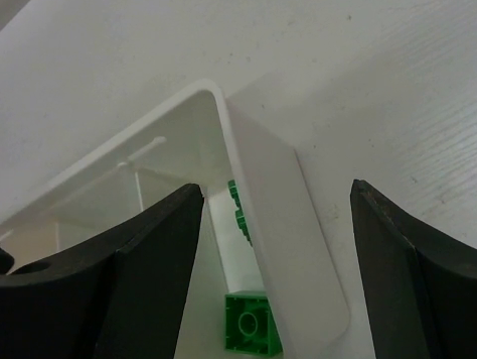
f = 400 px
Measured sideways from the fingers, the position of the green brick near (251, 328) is 0.7 in left.
